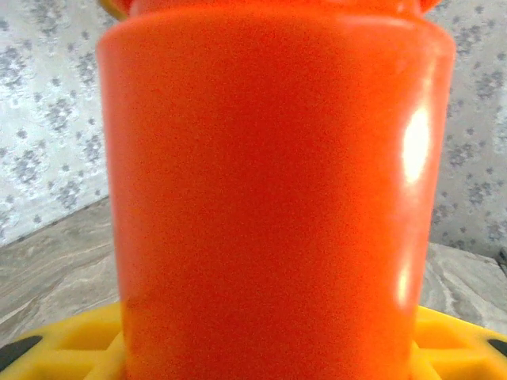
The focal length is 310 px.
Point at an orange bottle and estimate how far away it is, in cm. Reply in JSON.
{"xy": [275, 127], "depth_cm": 4.1}
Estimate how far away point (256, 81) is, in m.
0.04
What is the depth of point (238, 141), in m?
0.04
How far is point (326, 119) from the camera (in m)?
0.04
